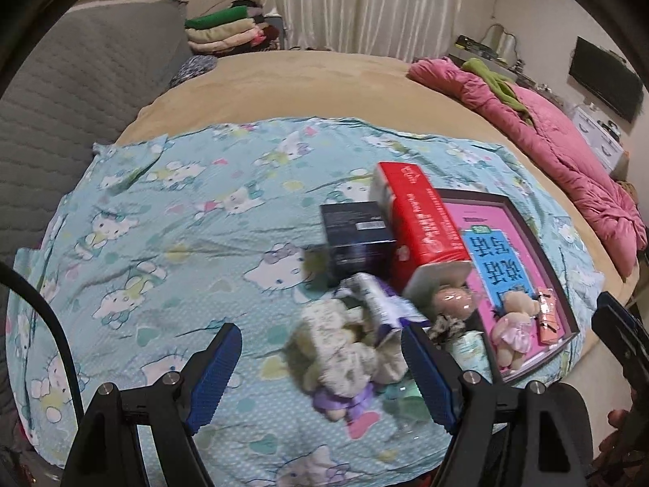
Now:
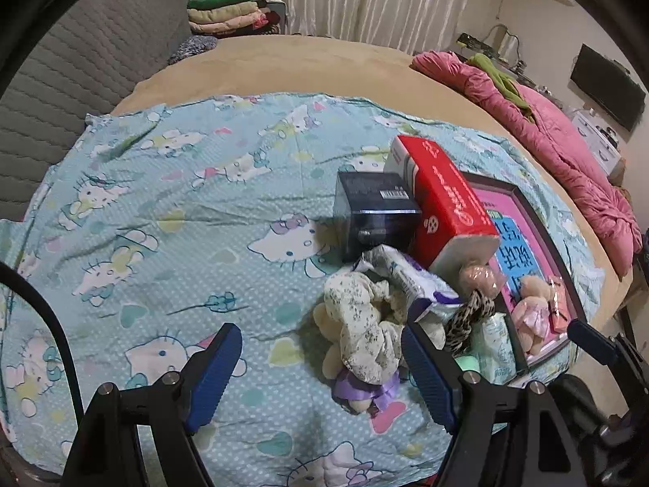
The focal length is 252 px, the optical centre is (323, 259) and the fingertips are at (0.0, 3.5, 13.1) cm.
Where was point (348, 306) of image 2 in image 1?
[319, 332]
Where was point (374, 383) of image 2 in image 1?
[344, 396]
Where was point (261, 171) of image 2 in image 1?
[255, 203]
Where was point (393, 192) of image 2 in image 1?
[369, 223]
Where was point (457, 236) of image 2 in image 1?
[424, 265]
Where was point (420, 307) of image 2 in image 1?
[384, 332]
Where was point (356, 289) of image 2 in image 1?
[329, 316]
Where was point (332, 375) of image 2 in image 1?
[312, 387]
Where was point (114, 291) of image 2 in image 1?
[130, 316]
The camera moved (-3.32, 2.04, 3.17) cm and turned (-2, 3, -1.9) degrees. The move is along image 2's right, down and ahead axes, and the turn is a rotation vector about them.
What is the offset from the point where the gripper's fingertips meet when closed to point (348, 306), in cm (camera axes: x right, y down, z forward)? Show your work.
Same point in image 1: (319, 332)
Lens distortion: small
With the camera's turn undone = (319, 332) rotated by (2, -3, 1.9) degrees = (304, 322)
Disparity in x = 304 - 348 = -44 px
Pixels from centre = 304 - 323 = -19 px
Depth = (focal length * move right - pixels from centre * move ahead) / disparity = (252 * (-3.32) - (-19) * 3.17) / (-44) = (-836.64 - (-60.23)) / (-44) = -776.41 / (-44) = 17.6 cm
Right of the camera = (x - centre x) * depth / focal length = (348 - 323) * 17.6 / 252 = 1.7 cm
Down from the camera = (y - centre y) * depth / focal length = (306 - 259) * 17.6 / 252 = 3.3 cm
Offset = (right, down, depth) - fingertips = (1.7, 3.3, 17.6) - (0.0, 3.5, 13.1) = (1.7, -0.2, 4.5) cm
Would the fingertips close on that exact spot? no
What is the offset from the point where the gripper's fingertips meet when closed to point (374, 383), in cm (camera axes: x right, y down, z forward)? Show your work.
Same point in image 1: (344, 396)
Lens distortion: noticeable, but triangulation still works here
With the camera's turn undone = (344, 396) rotated by (2, -3, 1.9) degrees = (326, 385)
Disparity in x = 326 - 374 = -48 px
Pixels from centre = 326 - 323 = 3 px
Depth = (focal length * move right - pixels from centre * move ahead) / disparity = (252 * (-3.32) - 3 * 3.17) / (-48) = (-836.64 - 9.51) / (-48) = -846.15 / (-48) = 17.6 cm
Right of the camera: about 3.9 cm
Down from the camera: about 9.7 cm
Offset = (right, down, depth) - fingertips = (3.9, 9.7, 17.6) - (0.0, 3.5, 13.1) = (3.9, 6.2, 4.5) cm
Would the fingertips close on that exact spot? no
